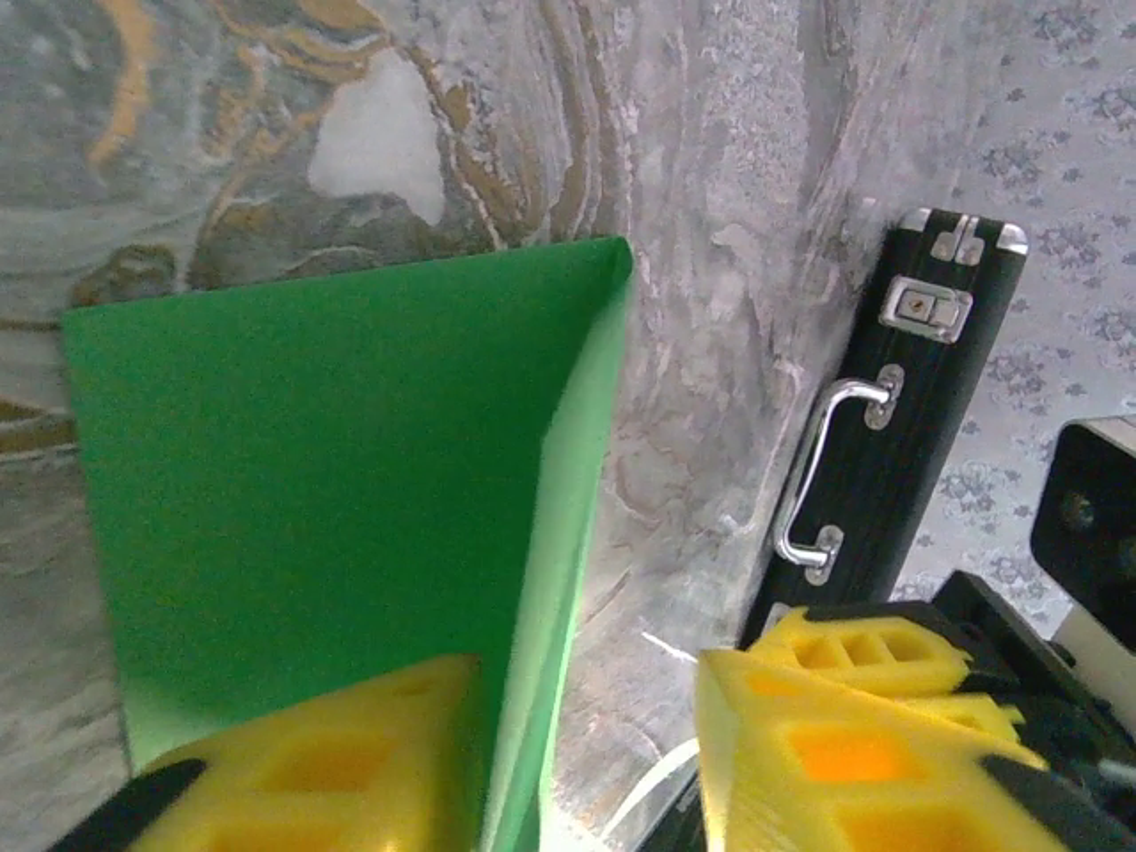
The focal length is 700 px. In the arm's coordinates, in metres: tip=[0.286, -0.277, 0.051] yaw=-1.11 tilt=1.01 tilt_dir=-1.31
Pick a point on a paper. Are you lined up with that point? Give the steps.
Paper: at (322, 499)
Spot straight below the gripper: (410, 590)
Offset right in the image ~ -0.009 m
Offset up in the image ~ 0.024 m
Image right, in the arm's axes = (cos(yaw), sin(yaw)) = (cos(-1.11), sin(-1.11)) = (0.445, -0.896)
Image up, in the arm's axes = (-sin(yaw), cos(yaw)) = (0.896, 0.445)
Move = offset right * image right + offset up * image up = -0.009 * (0.445, -0.896) + 0.024 * (0.896, 0.445) = (0.017, 0.019) m
Target = tip + move = (0.286, -0.277) + (0.017, 0.019) = (0.303, -0.258) m
Distance to move = sqrt(0.017**2 + 0.019**2) = 0.025 m
Lined up (within 0.02 m)? 0.025 >= 0.02, so no
